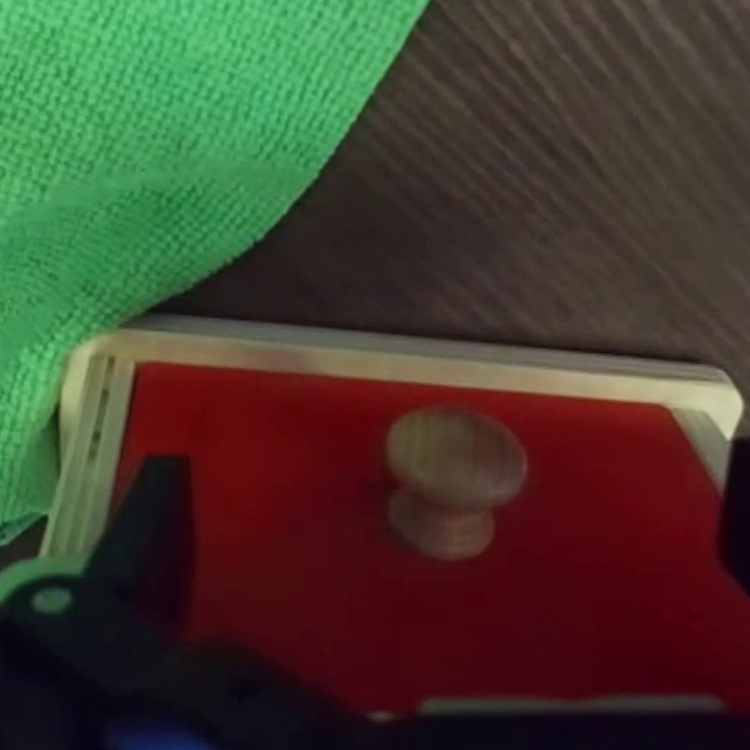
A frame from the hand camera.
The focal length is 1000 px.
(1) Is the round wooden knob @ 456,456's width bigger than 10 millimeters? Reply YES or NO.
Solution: YES
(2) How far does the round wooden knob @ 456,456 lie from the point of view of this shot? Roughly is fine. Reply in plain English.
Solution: The round wooden knob @ 456,456 sits 17 centimeters from the camera.
